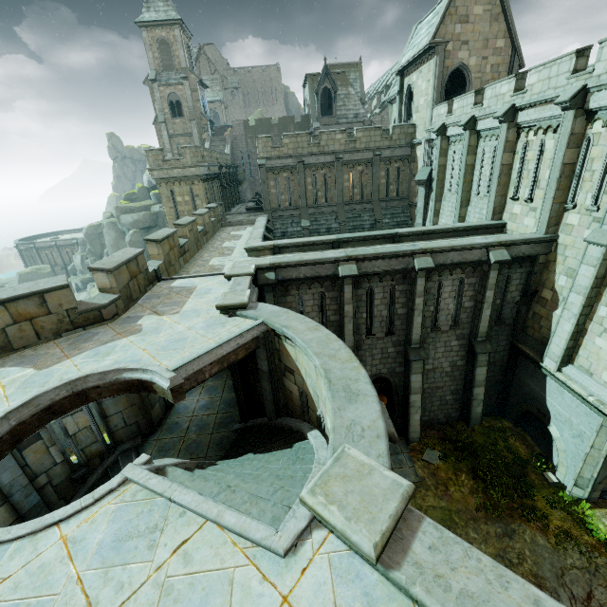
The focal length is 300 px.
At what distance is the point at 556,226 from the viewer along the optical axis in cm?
1294

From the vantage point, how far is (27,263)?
56.3 metres

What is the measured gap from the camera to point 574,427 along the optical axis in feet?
40.9

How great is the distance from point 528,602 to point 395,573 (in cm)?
111

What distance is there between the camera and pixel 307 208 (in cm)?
2670

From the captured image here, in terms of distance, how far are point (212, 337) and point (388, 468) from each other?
5.22 m

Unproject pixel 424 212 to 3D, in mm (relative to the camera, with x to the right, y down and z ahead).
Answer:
(9743, -7298, 24453)

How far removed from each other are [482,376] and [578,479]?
5.03 m

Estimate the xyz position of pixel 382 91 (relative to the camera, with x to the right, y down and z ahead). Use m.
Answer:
(15.89, -42.54, 60.91)

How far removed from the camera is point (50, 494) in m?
8.94

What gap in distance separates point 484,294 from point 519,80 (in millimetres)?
10250

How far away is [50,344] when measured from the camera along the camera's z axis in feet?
26.2

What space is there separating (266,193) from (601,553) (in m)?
27.7

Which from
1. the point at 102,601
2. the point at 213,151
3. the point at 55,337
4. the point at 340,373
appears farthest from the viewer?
the point at 213,151

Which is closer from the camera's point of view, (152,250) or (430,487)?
(152,250)

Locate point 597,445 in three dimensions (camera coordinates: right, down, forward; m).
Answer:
(11.08, 5.35, 11.46)

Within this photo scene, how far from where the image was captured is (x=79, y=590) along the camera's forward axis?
311cm

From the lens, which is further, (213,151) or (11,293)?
(213,151)

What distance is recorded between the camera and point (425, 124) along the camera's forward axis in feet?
76.0

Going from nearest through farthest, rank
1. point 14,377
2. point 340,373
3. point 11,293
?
point 340,373, point 14,377, point 11,293

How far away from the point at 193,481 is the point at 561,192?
16.1 m

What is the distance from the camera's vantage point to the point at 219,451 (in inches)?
388

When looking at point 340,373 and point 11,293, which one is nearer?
point 340,373
